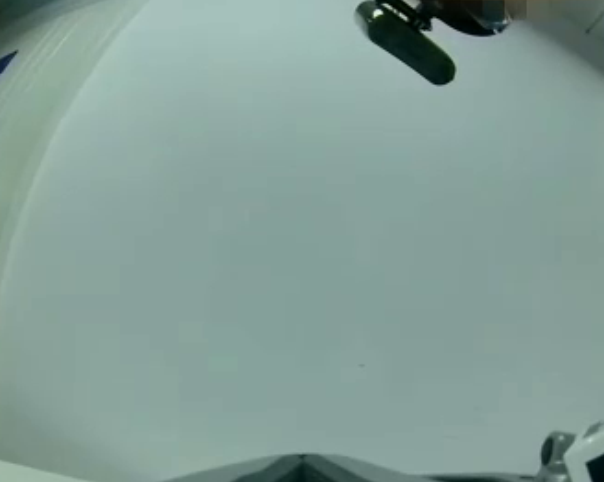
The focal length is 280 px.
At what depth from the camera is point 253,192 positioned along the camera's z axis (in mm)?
396

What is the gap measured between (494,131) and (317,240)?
39.2cm

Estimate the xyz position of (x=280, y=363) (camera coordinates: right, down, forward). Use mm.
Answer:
(-27, 152, 325)

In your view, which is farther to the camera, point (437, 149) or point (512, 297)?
point (437, 149)

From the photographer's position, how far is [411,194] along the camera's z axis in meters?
0.406

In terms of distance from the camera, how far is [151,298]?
0.345 meters

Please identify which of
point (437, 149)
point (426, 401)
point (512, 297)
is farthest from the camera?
point (437, 149)

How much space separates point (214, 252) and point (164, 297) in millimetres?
90

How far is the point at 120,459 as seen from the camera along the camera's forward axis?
0.274 meters

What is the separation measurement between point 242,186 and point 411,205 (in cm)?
24.0

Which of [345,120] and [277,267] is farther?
[345,120]

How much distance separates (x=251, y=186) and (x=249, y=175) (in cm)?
1.8

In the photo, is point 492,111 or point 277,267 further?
point 492,111

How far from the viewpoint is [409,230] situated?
0.387 m

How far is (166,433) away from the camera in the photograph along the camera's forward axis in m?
0.289

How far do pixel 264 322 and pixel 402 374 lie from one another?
0.196 metres

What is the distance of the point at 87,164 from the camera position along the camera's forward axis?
0.409 metres

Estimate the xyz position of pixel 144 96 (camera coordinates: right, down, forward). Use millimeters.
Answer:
(-265, -264, 451)

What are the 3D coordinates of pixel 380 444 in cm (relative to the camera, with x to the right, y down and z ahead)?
(10.7, 26.1, 29.2)

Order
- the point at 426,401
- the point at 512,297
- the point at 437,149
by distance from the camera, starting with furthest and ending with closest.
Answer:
the point at 437,149
the point at 512,297
the point at 426,401

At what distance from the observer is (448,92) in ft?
1.569

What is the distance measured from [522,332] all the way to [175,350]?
0.509 m

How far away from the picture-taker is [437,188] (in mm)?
412
